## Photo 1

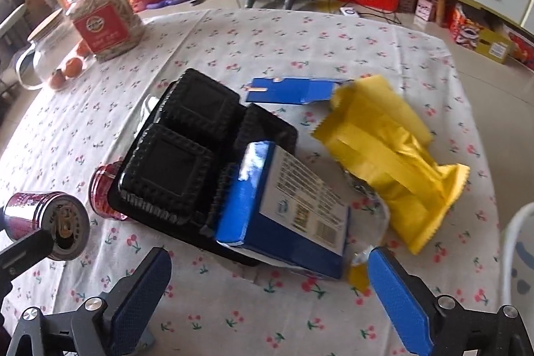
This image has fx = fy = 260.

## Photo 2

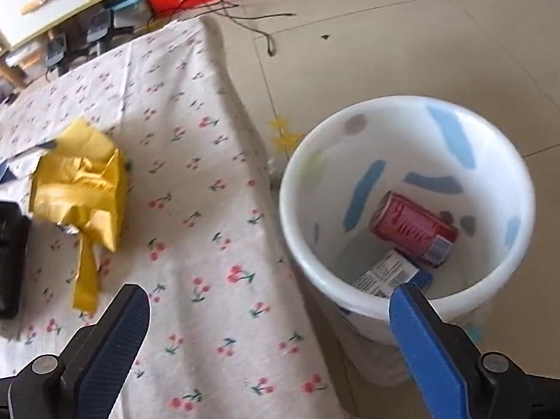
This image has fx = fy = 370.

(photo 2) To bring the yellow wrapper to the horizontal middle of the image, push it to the right.
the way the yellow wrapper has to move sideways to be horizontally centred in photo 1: left.
